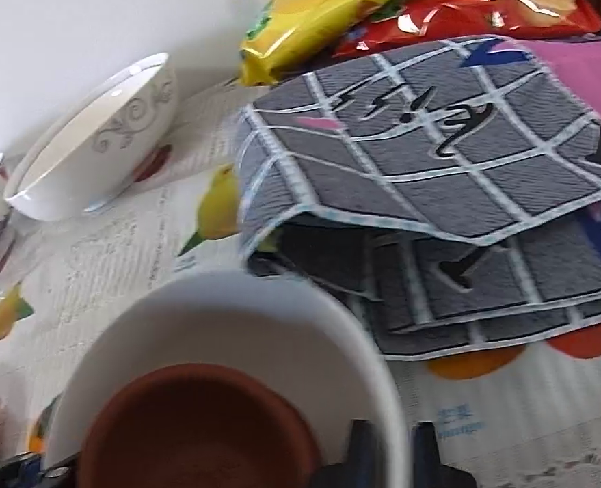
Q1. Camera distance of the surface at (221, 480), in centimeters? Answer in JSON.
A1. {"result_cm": 11.2}

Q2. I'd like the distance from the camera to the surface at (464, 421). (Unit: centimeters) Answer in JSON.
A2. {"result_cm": 12.6}

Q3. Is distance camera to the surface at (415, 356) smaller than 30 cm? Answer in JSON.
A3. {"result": true}

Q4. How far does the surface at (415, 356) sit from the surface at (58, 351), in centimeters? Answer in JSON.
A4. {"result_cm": 23.8}

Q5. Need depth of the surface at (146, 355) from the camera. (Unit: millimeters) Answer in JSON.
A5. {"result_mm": 143}

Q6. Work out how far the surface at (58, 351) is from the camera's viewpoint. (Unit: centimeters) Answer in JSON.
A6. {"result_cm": 24.8}

